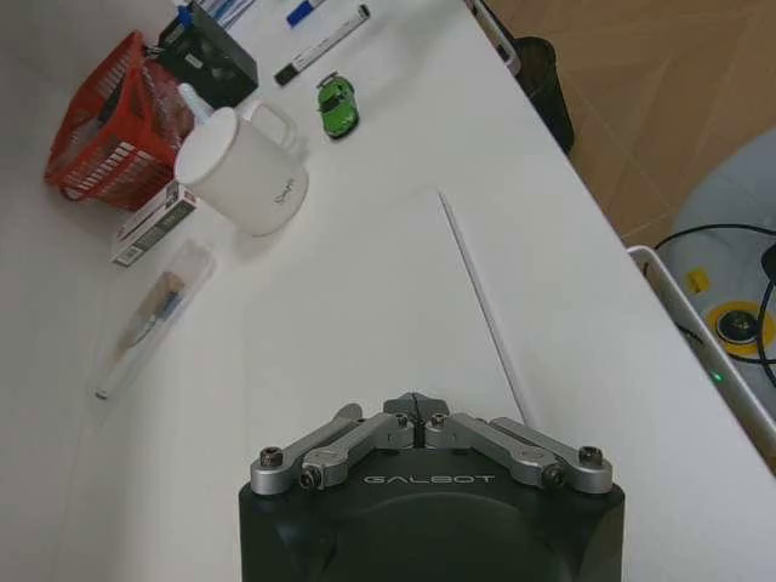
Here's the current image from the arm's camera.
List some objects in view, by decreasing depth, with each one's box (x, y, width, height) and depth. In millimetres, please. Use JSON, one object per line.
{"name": "red plastic basket", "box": [45, 32, 148, 178], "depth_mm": 620}
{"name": "small white box", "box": [112, 181, 86, 86], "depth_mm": 604}
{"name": "black box", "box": [156, 2, 102, 106], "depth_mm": 602}
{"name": "marker pen", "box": [274, 5, 97, 81], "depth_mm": 595}
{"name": "clear plastic case", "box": [90, 240, 125, 159], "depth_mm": 530}
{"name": "green toy car", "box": [318, 72, 41, 67], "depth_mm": 481}
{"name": "white mug", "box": [175, 102, 133, 134], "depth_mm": 438}

